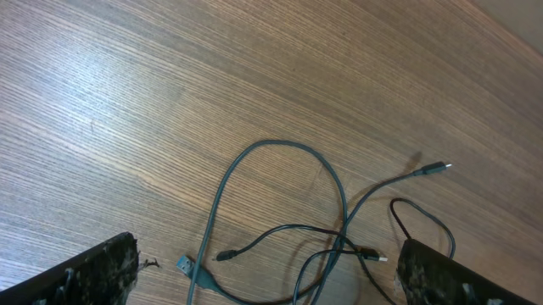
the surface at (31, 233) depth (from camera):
23.4 cm
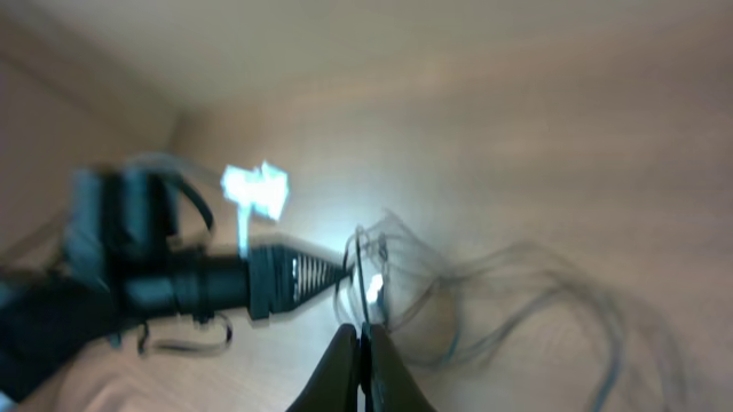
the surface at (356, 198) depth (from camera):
54.4 cm
